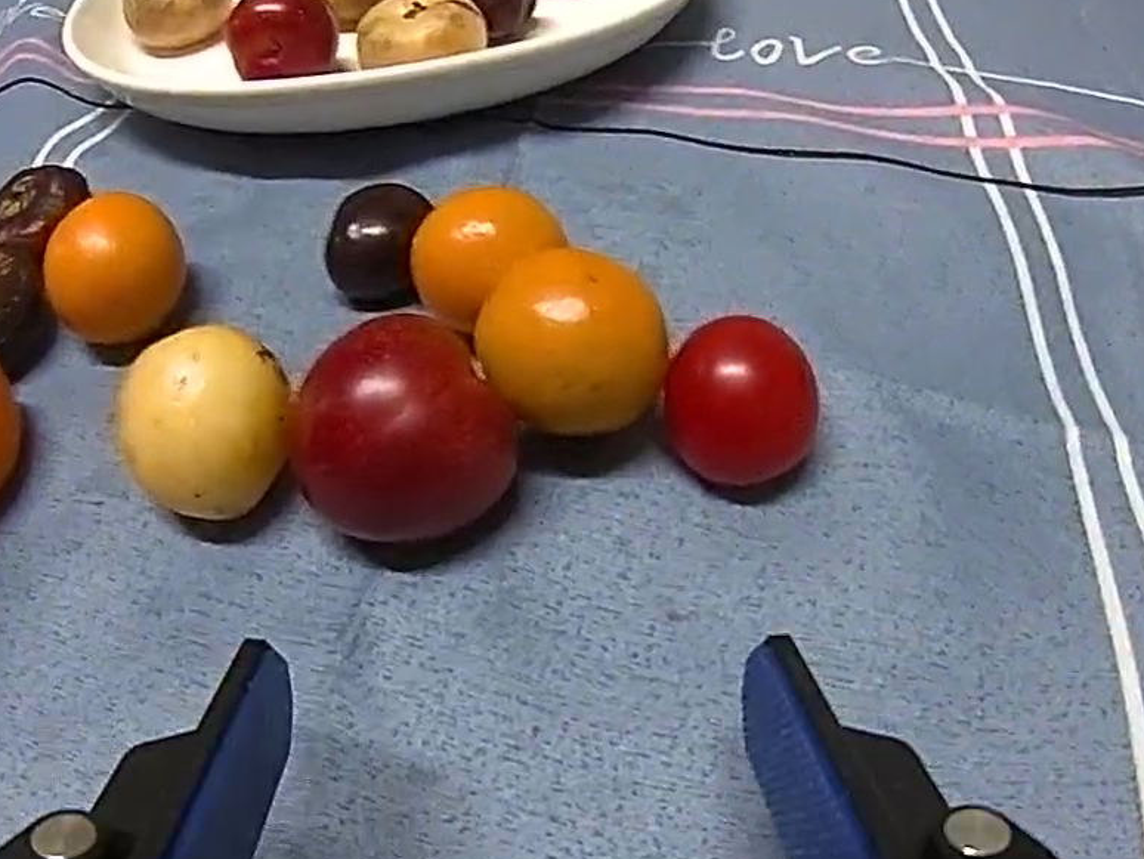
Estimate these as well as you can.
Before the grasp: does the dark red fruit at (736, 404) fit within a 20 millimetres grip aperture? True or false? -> False
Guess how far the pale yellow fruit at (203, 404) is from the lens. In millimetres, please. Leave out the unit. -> 161
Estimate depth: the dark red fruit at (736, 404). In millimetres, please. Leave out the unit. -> 166
